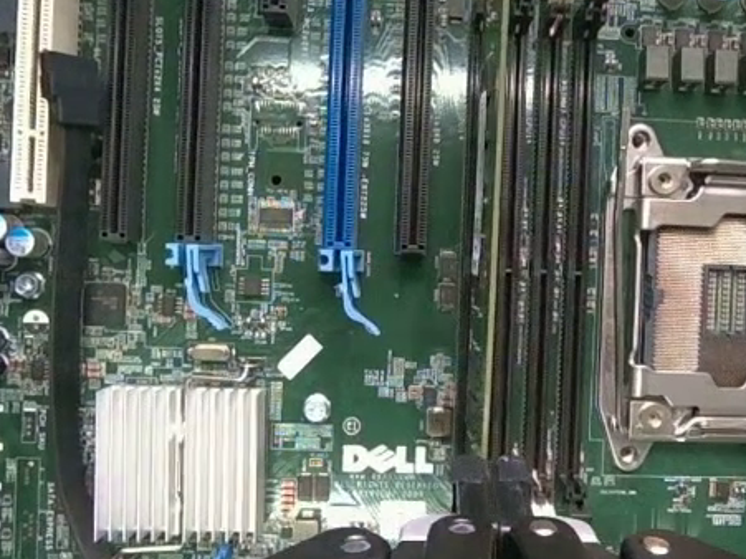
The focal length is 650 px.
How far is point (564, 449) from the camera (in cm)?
19.1
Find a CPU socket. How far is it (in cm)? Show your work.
Position in the image: (723, 288)
Edge pixels: (723, 439), (725, 160)
Span in the image = √((725 - 723)² + (439 - 160)²) = 279 px
Actual span ≈ 8.3 cm
Distance = focal length × actual span / span in the image = 650 × 8.3 / 279 = 19.3 cm
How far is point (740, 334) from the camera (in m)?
0.195
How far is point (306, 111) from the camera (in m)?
0.190
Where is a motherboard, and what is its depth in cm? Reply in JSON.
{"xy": [364, 176], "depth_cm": 19.1}
